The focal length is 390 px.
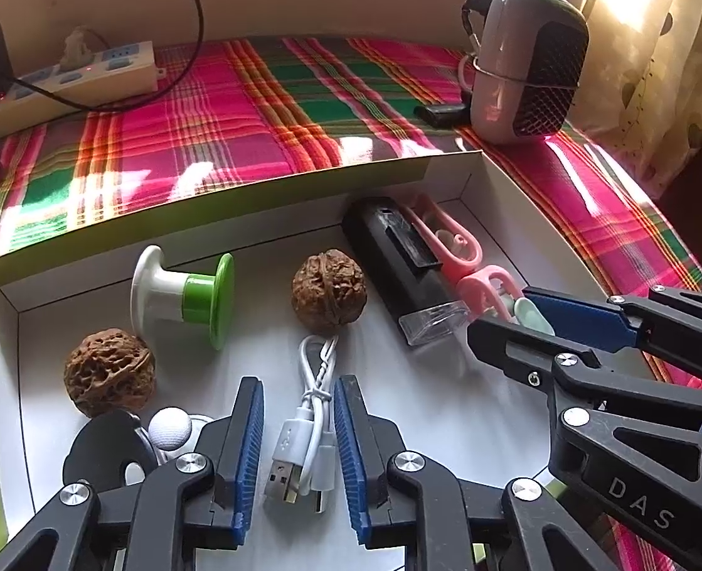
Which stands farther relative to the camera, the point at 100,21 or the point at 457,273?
the point at 100,21

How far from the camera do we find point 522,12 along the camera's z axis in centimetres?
19.0

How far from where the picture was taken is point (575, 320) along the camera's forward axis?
0.139m

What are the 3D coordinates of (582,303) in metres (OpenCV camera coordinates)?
(0.095, 0.007, 0.137)

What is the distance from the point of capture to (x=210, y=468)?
0.072m

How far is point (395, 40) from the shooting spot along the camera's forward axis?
416 millimetres

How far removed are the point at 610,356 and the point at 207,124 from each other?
0.249 meters

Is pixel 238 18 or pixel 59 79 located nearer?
pixel 59 79

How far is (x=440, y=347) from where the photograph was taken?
0.156 metres

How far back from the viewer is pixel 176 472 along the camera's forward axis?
0.227ft

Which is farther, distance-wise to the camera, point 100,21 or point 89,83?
point 100,21

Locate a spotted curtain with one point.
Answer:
[672, 21]

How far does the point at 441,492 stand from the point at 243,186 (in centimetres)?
12.1

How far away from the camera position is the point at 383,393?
139mm

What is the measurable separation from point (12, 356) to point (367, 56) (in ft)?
1.303

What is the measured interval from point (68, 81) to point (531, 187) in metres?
0.358

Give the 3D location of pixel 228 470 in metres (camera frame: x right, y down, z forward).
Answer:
(-0.025, 0.040, 0.073)

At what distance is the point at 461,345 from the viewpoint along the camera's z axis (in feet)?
0.519
